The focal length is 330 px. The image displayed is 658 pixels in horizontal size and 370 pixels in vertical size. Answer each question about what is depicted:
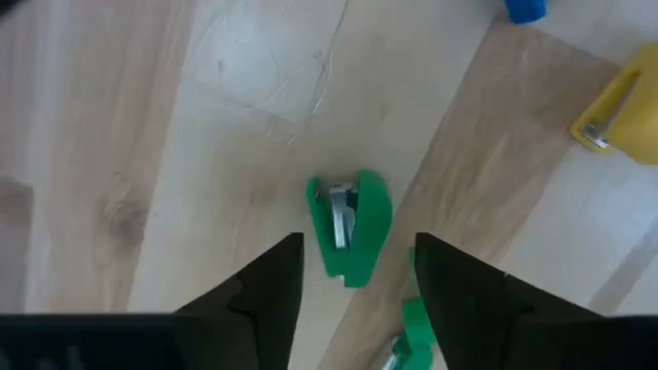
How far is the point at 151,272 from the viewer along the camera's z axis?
0.133m

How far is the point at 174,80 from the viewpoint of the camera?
10.8 centimetres

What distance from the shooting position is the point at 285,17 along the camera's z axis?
10.1 cm

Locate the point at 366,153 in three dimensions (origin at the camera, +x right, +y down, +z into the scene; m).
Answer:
(0.012, -0.012, 0.115)

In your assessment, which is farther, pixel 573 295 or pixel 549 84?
pixel 573 295

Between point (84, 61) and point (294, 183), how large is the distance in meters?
0.079

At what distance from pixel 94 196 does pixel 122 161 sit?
19 mm

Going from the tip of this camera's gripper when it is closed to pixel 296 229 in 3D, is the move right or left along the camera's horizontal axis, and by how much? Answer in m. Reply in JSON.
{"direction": "left", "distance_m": 0.023}

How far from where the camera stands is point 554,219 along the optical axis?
121 millimetres

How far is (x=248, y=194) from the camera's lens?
0.121 m

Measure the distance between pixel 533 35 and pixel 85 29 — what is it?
0.139 metres

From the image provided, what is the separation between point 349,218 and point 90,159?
95mm

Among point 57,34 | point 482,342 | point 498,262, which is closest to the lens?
point 482,342

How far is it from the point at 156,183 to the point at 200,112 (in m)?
0.032

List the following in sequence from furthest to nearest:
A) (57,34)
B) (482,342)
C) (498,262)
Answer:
(498,262) > (57,34) > (482,342)

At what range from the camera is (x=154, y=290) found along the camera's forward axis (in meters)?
0.136

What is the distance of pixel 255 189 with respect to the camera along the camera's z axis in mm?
120

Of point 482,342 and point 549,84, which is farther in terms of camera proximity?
point 549,84

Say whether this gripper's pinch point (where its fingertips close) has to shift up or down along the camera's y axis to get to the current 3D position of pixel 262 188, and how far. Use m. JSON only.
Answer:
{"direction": "up", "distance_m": 0.019}

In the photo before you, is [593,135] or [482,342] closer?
[482,342]

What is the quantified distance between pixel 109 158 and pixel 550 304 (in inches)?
5.37

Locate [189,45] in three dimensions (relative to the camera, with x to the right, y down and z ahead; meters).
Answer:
(-0.045, -0.045, 0.105)

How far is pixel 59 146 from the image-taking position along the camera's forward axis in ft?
0.383

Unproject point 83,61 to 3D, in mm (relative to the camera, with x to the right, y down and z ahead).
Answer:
(-80, -41, 107)

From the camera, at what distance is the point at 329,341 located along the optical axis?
5.62 inches

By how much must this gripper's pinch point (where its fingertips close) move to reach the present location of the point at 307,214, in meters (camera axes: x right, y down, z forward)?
(-0.019, -0.010, 0.014)

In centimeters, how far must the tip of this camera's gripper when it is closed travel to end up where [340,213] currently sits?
1.4
